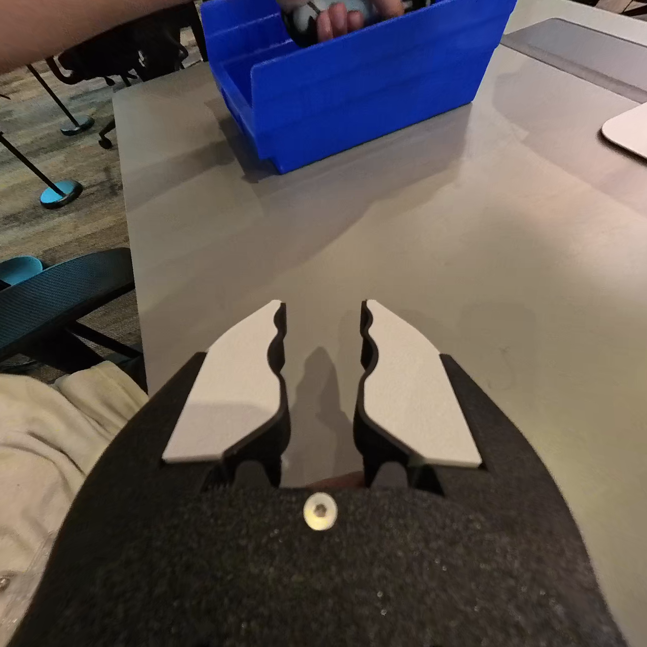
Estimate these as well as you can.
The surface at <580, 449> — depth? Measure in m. 0.160 meters
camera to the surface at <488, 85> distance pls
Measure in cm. 35.9 centimeters
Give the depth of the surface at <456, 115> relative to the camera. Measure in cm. 33.6 centimeters
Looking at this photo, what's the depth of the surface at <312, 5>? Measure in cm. 26.4 centimeters
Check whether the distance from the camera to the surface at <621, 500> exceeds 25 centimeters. nope
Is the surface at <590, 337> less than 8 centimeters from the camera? nope
